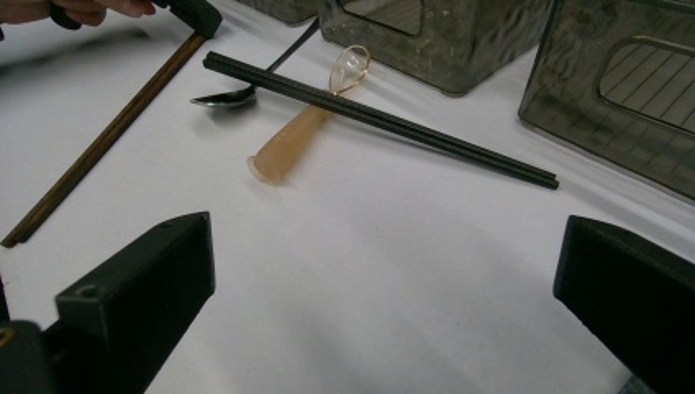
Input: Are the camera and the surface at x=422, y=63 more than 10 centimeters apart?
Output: yes
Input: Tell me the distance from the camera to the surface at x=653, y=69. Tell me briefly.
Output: Estimated at 14.9 centimeters.
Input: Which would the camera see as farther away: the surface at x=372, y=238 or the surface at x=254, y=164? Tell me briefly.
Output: Looks like the surface at x=254, y=164.
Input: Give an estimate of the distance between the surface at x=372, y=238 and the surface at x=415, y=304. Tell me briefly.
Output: 3.7 centimeters
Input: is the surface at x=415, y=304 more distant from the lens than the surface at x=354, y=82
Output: no
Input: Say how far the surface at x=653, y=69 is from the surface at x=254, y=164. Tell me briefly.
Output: 19.0 centimeters or so.
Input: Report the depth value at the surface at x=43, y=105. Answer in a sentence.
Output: It's 28.7 centimeters away.
